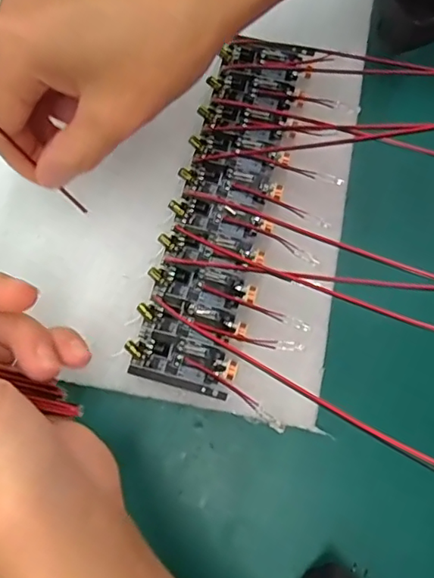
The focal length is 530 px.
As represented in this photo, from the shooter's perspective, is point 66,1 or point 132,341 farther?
point 132,341

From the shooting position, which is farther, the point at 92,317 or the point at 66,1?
the point at 92,317

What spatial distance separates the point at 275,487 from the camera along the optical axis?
0.748ft

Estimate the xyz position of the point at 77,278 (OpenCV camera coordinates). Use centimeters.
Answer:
(-6.0, -0.5, 23.0)

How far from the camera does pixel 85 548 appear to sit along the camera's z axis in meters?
0.152

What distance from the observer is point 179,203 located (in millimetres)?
231

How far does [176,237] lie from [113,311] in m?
0.041

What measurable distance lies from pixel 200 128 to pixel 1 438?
0.153 metres

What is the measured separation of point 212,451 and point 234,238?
9.0 centimetres

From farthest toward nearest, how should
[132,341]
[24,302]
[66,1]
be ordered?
[132,341], [24,302], [66,1]

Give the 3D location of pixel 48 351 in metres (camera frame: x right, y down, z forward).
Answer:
(-0.056, 0.020, 0.179)

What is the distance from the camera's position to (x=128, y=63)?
6.36 inches

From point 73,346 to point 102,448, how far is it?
36 mm

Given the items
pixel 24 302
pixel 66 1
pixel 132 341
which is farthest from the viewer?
pixel 132 341

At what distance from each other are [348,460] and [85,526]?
4.47 inches

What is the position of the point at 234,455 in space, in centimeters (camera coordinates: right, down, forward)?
(0.7, 6.9, 23.0)

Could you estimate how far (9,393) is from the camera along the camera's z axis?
0.523ft

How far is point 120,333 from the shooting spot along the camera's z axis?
0.739 ft

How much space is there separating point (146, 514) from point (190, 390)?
2.20 inches

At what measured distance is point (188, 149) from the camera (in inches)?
9.29

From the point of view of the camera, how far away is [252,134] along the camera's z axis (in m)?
0.239

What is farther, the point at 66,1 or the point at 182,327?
the point at 182,327

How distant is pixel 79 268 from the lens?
0.758 ft
